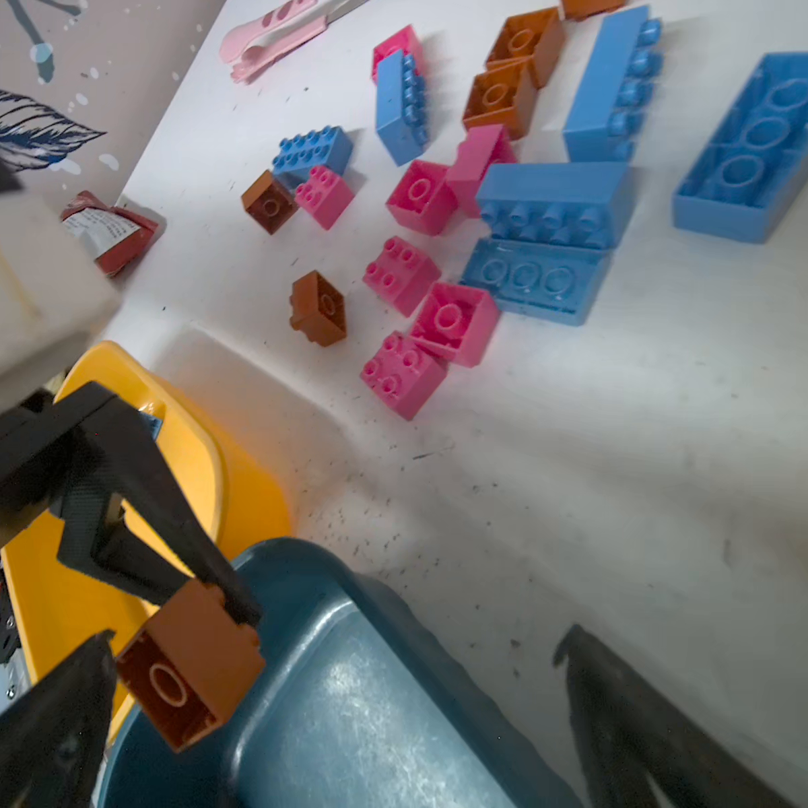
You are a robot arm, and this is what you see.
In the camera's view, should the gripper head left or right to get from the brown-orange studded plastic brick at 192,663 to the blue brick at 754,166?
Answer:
Right.
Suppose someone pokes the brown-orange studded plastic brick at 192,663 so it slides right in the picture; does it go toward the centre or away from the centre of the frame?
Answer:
Toward the centre.
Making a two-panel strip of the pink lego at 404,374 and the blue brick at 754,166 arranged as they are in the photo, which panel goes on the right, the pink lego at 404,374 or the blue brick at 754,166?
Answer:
The blue brick.
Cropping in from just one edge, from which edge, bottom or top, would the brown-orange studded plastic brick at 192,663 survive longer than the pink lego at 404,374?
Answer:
Top.
